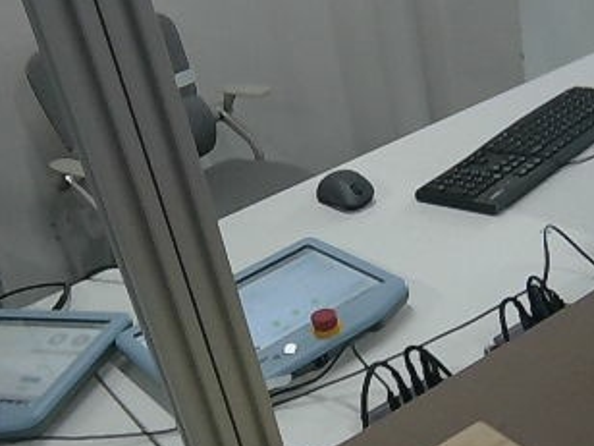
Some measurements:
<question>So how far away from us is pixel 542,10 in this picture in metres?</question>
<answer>~2.39 m.</answer>
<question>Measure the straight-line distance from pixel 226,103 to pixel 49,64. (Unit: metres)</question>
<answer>~2.02 m.</answer>
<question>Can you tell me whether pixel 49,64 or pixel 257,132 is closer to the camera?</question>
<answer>Pixel 49,64.</answer>
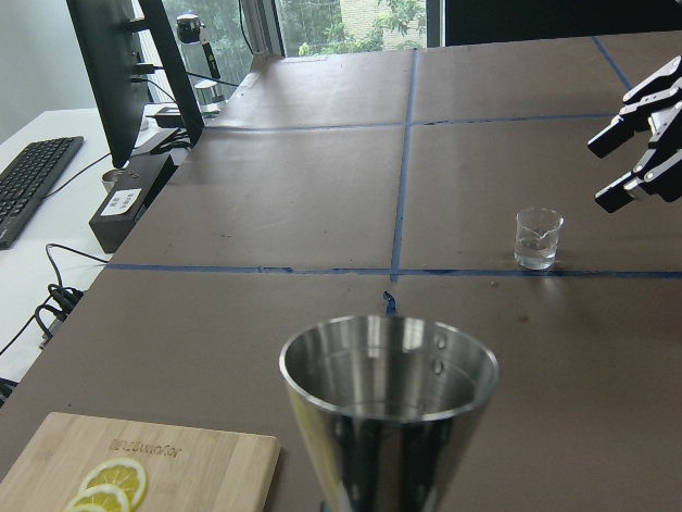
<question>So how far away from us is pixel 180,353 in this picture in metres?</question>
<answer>~0.56 m.</answer>
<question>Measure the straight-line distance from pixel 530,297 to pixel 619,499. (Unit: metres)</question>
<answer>~0.22 m.</answer>
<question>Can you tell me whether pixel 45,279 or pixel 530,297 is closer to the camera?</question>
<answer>Pixel 530,297.</answer>
